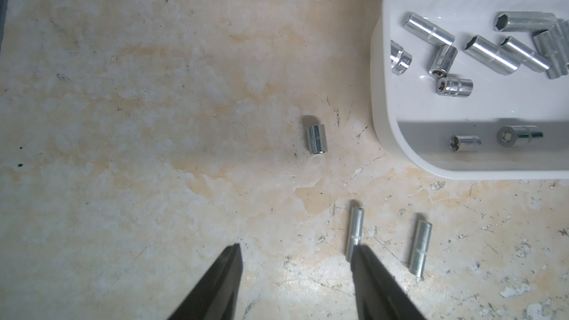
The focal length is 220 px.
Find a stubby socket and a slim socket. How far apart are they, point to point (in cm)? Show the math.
Stubby socket: at (316, 139), depth ≈ 20.5 cm
Slim socket: at (355, 226), depth ≈ 20.4 cm
Gap in the image plane ≈ 8.4 cm
Depth gap = 20.5 - 20.4 = 0.1 cm
Total distance = √(gap in the image plane² + depth gap²) = √(8.4² + 0.1²) = 8.4 cm
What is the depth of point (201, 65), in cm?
22.4
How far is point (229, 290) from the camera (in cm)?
7.9
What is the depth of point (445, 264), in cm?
21.1
